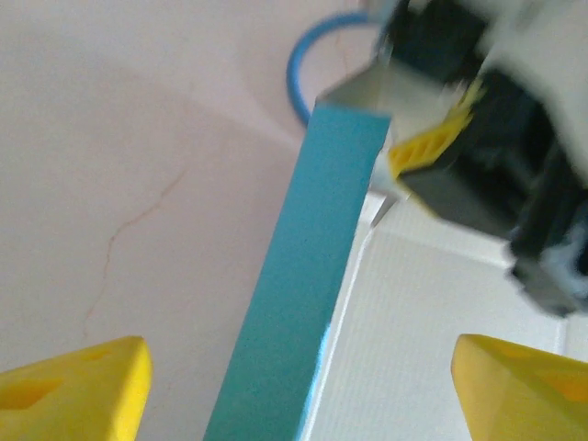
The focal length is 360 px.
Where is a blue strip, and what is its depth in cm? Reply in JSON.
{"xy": [268, 378], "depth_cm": 10.2}
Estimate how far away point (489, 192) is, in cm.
13.2
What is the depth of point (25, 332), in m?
0.231
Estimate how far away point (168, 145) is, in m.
0.262
